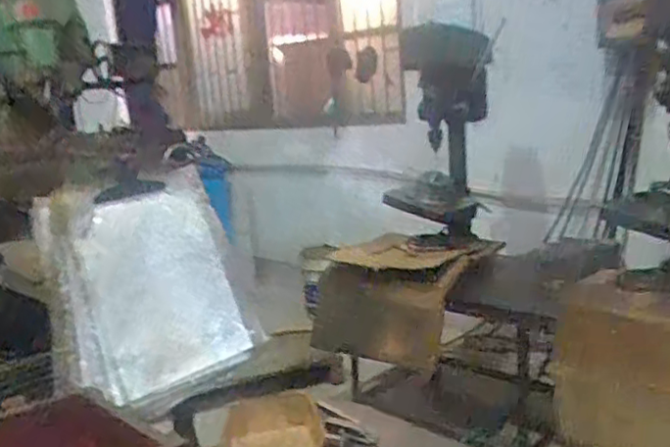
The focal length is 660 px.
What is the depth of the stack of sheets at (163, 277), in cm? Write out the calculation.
Opposite edges: (119, 199), (160, 415)
Physical size ≈ 31.5 cm
Size in pixels = √((160 − 119)² + (415 − 199)²) = 220 px
Depth = focal length × physical size / size in pixels = 660 × 31.5 / 220 = 94.5 cm
